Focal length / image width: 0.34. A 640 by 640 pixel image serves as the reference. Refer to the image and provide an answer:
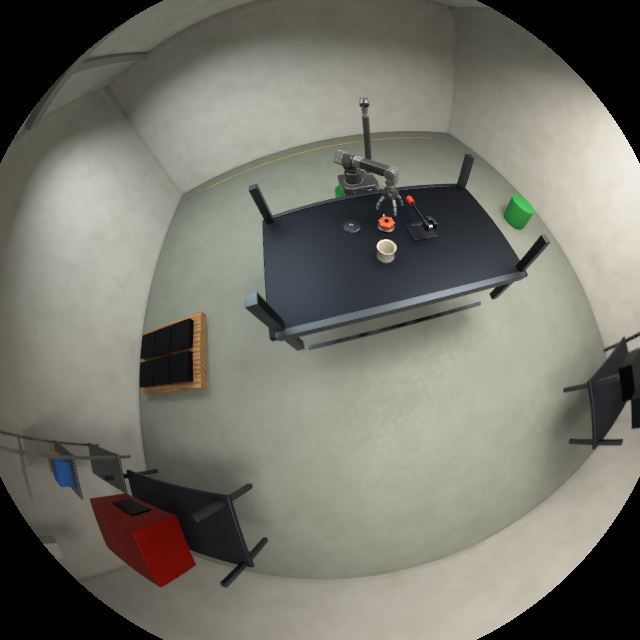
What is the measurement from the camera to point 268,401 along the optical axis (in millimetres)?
1835

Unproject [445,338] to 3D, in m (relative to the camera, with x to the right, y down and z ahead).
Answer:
(1.153, 0.170, 1.739)

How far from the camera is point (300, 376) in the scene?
1.87 m

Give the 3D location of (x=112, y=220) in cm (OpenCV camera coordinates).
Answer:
(-318.6, -152.8, 192.8)

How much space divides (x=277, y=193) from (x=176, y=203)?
9.212 ft

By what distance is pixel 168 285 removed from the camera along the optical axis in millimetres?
2687

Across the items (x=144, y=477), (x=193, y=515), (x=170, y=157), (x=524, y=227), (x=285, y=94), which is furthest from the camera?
(x=170, y=157)

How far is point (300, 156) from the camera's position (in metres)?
3.34

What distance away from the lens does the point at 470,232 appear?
1.17 metres

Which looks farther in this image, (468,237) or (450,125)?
(450,125)

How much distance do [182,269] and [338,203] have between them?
2570 mm

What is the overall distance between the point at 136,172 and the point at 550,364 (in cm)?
690.0

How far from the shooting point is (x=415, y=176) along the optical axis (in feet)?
8.54

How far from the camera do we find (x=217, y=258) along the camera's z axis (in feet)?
8.63

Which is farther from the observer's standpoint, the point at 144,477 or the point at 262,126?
the point at 262,126

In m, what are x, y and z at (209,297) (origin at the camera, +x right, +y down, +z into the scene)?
(-1.365, -0.278, 2.405)

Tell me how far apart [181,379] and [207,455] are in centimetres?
84.8

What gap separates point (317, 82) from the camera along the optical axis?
223.3 cm

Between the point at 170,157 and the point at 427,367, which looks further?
the point at 170,157

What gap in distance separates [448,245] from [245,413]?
7.106 feet

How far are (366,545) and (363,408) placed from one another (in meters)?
1.43

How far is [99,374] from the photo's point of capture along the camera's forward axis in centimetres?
156.0

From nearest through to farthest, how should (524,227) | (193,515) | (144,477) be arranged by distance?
(193,515)
(144,477)
(524,227)
